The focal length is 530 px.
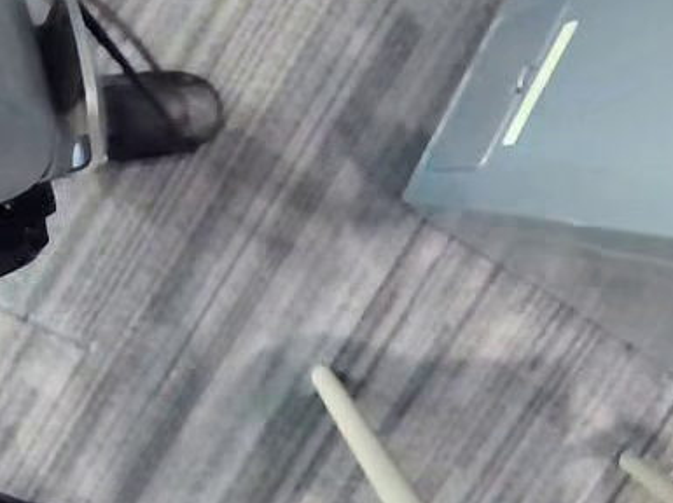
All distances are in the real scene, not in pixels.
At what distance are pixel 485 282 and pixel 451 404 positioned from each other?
0.15 meters

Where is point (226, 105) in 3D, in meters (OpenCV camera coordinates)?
(-0.118, -0.157, 0.553)

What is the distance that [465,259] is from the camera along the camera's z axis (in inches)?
24.97

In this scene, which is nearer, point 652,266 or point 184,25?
point 652,266

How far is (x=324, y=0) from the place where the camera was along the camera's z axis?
22.23 inches

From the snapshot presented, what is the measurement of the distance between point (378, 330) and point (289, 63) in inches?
12.51

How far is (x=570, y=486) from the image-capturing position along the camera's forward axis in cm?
67.7

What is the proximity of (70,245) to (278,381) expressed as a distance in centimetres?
27.6

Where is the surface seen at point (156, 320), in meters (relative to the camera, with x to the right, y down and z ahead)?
(-0.201, 0.077, 0.573)

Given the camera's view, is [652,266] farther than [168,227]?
No

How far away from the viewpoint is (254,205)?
0.57 meters

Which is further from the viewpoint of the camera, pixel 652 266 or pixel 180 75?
pixel 180 75

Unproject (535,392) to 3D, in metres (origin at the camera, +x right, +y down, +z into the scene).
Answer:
(0.236, 0.168, 0.667)

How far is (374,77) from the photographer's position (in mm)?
586

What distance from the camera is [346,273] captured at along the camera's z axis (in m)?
0.61

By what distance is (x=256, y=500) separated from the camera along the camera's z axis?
595 millimetres

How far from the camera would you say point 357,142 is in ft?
1.94

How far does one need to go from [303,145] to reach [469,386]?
0.34 meters

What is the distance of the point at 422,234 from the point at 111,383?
387mm

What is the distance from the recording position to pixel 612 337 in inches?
26.79

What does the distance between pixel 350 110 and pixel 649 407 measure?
51.8cm
